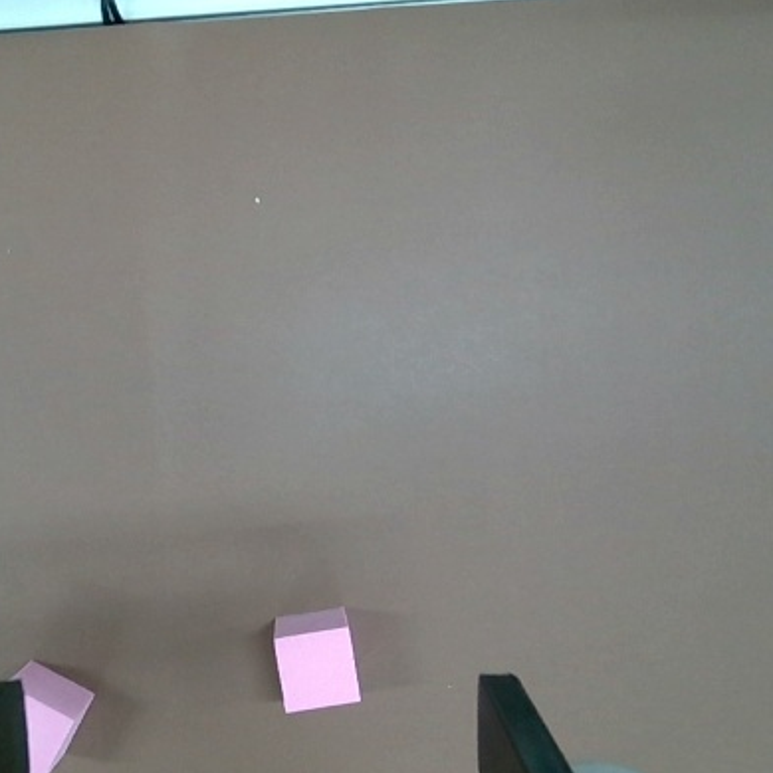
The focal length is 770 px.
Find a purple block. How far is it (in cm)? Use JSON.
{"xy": [310, 641], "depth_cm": 60.2}
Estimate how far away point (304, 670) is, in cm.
60.2
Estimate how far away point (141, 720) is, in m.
0.663
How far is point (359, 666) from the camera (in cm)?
66.2
